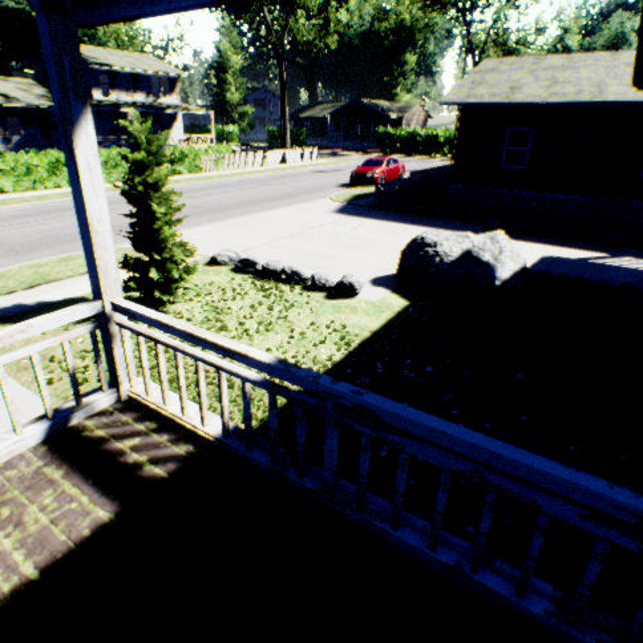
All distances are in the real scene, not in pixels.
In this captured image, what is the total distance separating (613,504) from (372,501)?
159 cm

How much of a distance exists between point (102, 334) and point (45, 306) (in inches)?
223

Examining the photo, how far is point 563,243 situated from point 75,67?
15.2 meters

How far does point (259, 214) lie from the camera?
57.6ft

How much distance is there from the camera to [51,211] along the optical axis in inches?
684

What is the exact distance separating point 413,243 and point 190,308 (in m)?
5.42

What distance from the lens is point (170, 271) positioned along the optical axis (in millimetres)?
8142

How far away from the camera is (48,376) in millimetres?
6366

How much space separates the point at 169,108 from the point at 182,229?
3324 cm

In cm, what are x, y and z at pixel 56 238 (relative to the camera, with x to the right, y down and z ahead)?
(-861, -272, 1355)

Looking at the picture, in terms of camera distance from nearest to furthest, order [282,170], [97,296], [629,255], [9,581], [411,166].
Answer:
1. [9,581]
2. [97,296]
3. [629,255]
4. [282,170]
5. [411,166]

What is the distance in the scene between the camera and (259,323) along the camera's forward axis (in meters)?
8.23

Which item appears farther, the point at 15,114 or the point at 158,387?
the point at 15,114

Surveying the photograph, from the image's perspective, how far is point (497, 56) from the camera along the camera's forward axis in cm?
6983

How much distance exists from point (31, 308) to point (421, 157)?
1878 inches

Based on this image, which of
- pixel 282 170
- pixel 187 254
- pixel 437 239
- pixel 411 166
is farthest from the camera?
pixel 411 166

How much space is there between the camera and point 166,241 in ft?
27.0

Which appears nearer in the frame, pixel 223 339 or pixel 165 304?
pixel 223 339

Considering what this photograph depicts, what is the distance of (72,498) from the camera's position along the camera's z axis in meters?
3.21

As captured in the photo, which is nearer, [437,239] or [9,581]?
[9,581]

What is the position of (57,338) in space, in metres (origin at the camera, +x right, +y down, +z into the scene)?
(-2.29, 0.14, 3.65)

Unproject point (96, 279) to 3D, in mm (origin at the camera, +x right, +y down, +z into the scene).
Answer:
(-2046, -386, 3811)

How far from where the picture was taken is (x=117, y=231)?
14505 millimetres
